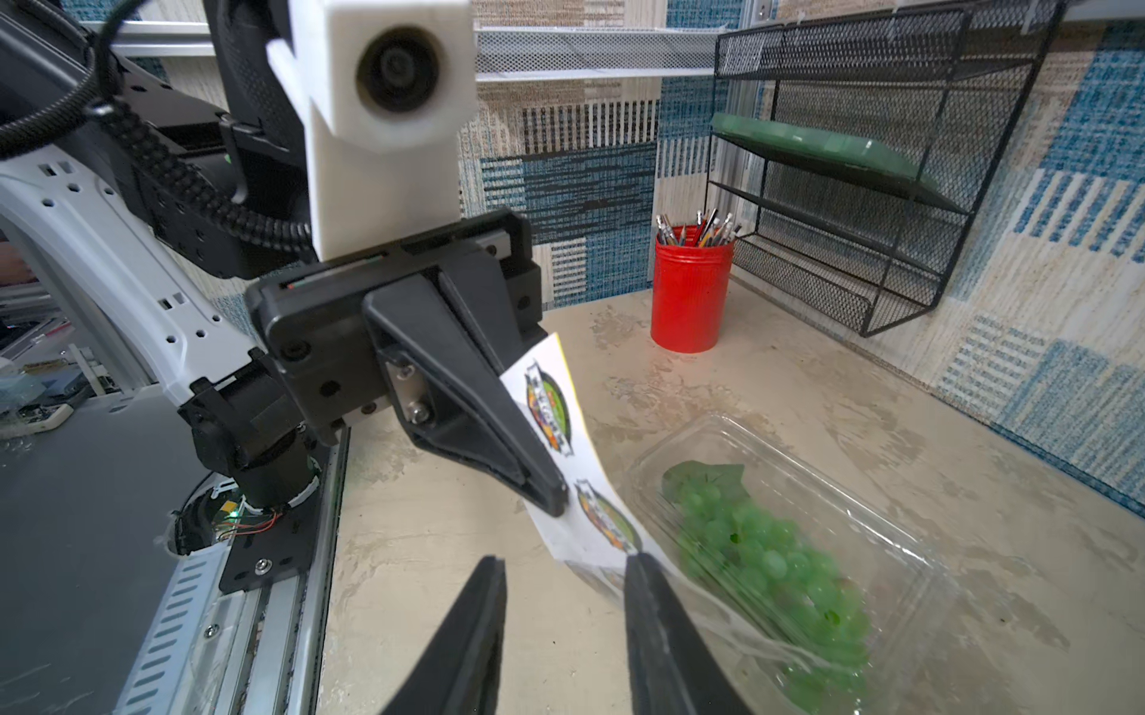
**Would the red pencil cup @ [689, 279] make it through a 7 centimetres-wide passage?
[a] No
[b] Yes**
a

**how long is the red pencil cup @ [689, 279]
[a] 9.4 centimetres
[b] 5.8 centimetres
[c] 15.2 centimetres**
c

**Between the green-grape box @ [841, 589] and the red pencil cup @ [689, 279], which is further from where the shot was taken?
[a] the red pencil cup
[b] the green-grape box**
a

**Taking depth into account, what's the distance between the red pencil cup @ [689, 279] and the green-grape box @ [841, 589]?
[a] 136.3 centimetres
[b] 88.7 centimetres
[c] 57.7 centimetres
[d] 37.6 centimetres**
d

